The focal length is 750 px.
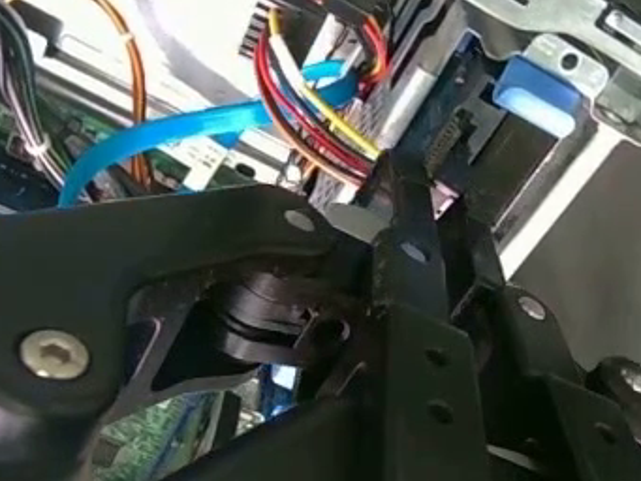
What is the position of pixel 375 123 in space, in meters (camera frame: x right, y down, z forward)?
(0.013, -0.028, 0.177)

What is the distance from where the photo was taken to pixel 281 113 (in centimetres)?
16.4

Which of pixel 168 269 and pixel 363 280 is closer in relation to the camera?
pixel 168 269

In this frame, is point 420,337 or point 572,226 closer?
point 420,337

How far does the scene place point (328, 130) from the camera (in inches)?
6.47

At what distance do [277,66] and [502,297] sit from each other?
0.07m

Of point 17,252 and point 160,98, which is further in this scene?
point 160,98

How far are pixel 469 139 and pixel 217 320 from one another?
0.07m

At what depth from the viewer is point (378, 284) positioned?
0.11 metres

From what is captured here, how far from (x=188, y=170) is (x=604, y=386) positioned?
7.92 inches

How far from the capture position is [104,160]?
20.0cm

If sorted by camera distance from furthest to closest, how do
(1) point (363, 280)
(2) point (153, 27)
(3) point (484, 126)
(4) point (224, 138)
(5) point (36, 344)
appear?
(2) point (153, 27)
(4) point (224, 138)
(3) point (484, 126)
(1) point (363, 280)
(5) point (36, 344)

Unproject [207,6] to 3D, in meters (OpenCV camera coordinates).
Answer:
(-0.044, -0.093, 0.300)

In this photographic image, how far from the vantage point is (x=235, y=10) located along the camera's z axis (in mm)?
300

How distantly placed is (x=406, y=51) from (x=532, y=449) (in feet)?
0.40

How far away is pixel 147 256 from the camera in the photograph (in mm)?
90

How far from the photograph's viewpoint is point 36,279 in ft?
0.26

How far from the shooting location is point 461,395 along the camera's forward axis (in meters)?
0.08

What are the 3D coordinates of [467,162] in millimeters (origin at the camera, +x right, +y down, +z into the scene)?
(32, -17, 159)

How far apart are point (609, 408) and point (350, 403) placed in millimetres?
38

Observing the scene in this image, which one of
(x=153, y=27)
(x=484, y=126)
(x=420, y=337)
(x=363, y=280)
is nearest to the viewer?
(x=420, y=337)

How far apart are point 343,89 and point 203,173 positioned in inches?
3.15

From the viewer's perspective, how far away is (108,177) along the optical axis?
0.26 metres
